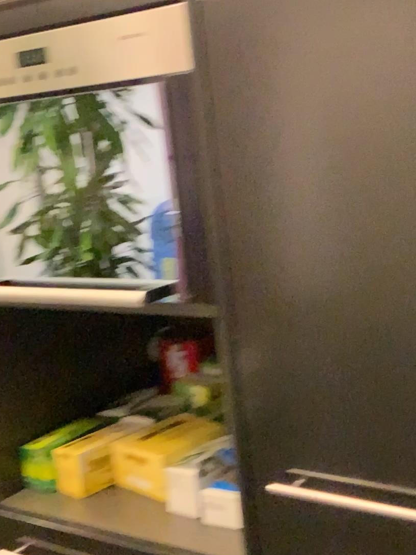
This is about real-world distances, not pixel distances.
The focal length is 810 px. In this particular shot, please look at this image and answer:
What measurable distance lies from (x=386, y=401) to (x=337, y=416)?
7 cm

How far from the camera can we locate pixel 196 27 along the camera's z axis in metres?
0.98

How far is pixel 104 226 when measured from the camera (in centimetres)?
116

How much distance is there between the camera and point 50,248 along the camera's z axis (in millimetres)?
1223

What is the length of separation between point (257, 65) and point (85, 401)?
2.84 feet

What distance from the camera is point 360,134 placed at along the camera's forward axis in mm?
888

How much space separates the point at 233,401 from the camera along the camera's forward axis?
106 cm

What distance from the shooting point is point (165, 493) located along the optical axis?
4.47 feet

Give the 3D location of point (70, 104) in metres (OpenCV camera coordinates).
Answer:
(-0.20, -0.25, 1.18)

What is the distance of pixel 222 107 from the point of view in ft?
3.21

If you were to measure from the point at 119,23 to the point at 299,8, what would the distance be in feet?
0.91

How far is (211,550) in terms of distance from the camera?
1.17 m

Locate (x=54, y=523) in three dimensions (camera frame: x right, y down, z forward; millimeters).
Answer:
(-259, 418, 1394)

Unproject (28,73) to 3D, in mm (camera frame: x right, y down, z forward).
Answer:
(-264, -300, 1205)

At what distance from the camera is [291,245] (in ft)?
3.17
